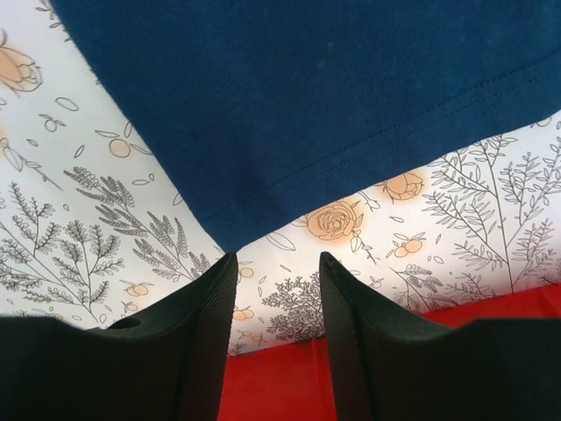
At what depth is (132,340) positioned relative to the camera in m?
0.047

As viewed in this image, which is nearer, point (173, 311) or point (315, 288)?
point (173, 311)

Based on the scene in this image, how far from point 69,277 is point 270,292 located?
122 millimetres

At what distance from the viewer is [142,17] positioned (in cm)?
11.9

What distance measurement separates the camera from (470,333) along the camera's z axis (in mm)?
36

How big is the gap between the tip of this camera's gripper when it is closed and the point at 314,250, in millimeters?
51

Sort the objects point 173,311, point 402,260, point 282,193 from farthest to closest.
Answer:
point 402,260, point 282,193, point 173,311

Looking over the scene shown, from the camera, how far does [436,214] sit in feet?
0.597

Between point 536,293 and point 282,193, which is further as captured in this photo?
point 536,293

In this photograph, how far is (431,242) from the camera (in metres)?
0.195

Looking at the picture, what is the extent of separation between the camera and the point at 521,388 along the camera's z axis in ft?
0.098

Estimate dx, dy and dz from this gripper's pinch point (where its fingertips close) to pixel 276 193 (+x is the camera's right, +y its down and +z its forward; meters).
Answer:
(-0.001, -0.029, 0.021)

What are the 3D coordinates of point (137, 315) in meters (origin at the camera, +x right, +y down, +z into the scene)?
(-0.034, 0.024, 0.082)

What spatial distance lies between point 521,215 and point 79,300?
0.877 ft

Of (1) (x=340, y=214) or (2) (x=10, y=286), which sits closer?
(1) (x=340, y=214)

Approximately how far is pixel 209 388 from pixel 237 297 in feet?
0.431

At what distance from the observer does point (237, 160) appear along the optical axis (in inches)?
6.16

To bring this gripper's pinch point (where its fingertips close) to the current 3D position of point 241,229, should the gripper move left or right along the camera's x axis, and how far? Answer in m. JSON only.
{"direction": "left", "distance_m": 0.019}

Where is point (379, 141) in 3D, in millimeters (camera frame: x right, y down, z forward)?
(43, -32, 150)

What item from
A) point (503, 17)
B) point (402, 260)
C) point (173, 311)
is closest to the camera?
point (173, 311)

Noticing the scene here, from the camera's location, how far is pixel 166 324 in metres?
0.073

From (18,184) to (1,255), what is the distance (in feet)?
0.190

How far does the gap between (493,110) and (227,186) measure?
0.390 ft

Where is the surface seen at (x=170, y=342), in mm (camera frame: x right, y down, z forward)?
(-19, 23, 60)

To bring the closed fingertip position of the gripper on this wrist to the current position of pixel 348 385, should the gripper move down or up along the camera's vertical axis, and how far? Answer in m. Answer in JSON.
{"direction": "down", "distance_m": 0.022}

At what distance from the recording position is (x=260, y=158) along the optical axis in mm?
156

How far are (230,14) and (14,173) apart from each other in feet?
0.409
